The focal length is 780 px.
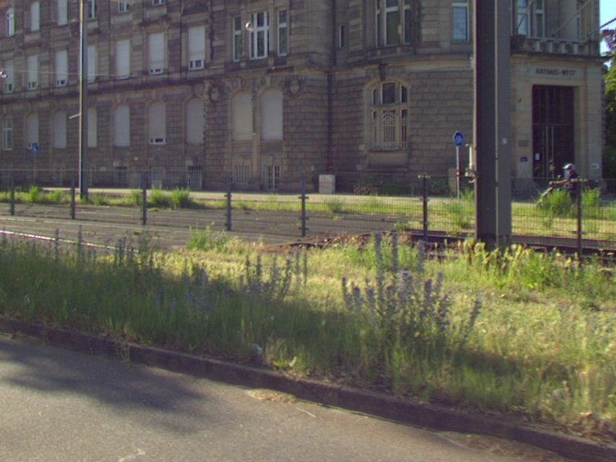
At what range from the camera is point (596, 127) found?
4109 centimetres

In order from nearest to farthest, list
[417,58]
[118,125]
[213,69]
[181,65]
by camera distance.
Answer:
[417,58]
[213,69]
[181,65]
[118,125]

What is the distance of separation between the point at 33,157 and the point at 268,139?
937 inches

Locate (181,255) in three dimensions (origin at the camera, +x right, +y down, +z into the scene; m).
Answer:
(-1.81, 0.35, 11.03)

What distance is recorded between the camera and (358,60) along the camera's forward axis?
41247 millimetres

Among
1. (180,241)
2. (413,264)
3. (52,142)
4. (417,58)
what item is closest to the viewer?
(413,264)

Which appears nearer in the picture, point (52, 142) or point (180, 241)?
point (180, 241)

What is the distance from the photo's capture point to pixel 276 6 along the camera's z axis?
42.8 meters

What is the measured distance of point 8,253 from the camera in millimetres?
7829

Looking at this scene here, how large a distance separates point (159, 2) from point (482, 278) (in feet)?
146

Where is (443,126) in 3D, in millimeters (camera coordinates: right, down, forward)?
(6554, -5073, 39275)

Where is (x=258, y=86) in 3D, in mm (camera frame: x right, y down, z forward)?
(-2765, -7894, 43306)

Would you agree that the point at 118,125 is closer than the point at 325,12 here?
No

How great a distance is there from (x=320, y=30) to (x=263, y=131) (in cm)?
638

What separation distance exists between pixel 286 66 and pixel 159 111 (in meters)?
11.7

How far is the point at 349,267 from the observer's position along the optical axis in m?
10.2

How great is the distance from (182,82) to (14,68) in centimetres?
1919

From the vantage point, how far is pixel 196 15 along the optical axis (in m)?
47.3

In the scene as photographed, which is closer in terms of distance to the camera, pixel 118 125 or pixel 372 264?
pixel 372 264

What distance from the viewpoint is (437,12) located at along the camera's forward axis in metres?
39.1

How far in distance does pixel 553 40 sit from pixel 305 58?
12333mm

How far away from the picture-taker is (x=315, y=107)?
41817 millimetres

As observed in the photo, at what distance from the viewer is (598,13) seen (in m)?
44.3
